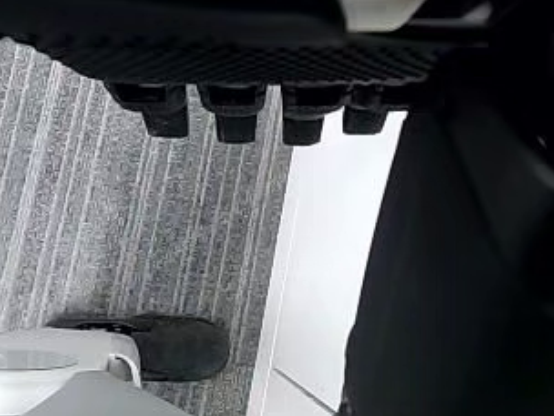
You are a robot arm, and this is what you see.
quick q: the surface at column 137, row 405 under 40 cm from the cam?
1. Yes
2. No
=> 1
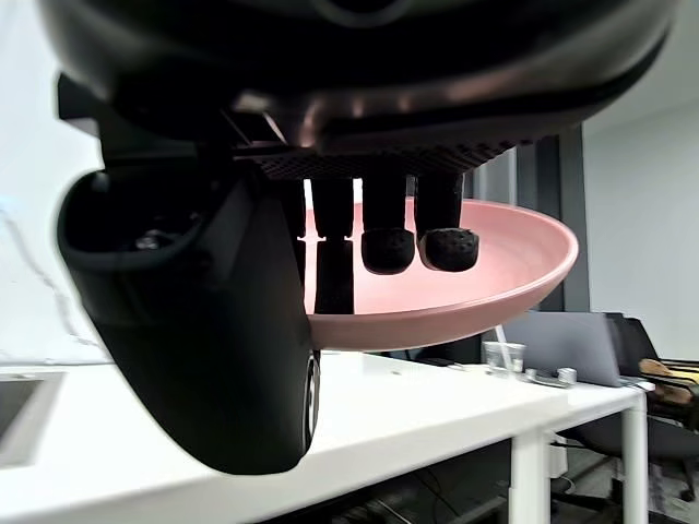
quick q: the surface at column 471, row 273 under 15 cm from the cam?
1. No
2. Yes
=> 1
